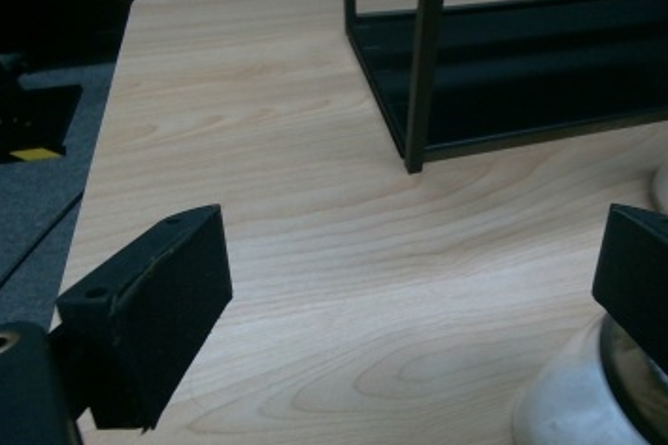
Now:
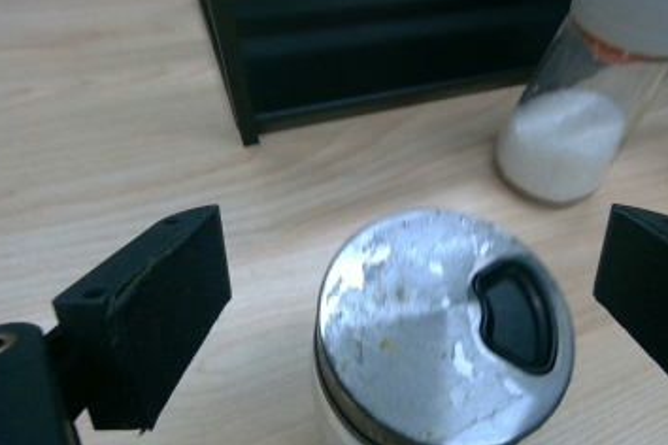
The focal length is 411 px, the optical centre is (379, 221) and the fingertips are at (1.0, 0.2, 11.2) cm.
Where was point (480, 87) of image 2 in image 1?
[625, 122]
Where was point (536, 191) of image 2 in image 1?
out of view
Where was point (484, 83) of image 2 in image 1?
[629, 119]
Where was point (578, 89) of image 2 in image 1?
out of view
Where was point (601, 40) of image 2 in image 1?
out of view
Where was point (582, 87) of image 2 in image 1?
out of view
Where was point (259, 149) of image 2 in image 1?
[422, 177]
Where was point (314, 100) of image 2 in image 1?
[473, 133]
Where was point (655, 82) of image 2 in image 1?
out of view
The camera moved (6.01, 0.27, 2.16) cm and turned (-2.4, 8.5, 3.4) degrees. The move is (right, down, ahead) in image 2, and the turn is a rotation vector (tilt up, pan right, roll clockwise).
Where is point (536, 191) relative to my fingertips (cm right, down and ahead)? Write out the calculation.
Same point in image 1: out of view, so can't triangulate
Estimated depth ≈ 24.0 cm
Right of the camera = (x - centre x) × depth / focal length = (536 - 379) × 24.0 / 411 = 9.2 cm
Down from the camera = (y - centre y) × depth / focal length = (191 - 221) × 24.0 / 411 = -1.8 cm
Offset = (right, down, depth) - fingertips = (9.2, -1.8, 24.0) - (1.0, 0.2, 11.2) = (8.2, -2.0, 12.8) cm
Between the fingers? no
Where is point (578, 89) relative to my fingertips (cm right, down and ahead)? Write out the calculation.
Same point in image 1: out of view, so can't triangulate
Estimated depth ≈ 20.2 cm
Right of the camera = (x - centre x) × depth / focal length = (578 - 379) × 20.2 / 411 = 9.8 cm
Down from the camera = (y - centre y) × depth / focal length = (89 - 221) × 20.2 / 411 = -6.5 cm
Offset = (right, down, depth) - fingertips = (9.8, -6.5, 20.2) - (1.0, 0.2, 11.2) = (8.8, -6.7, 9.0) cm
Between the fingers? no
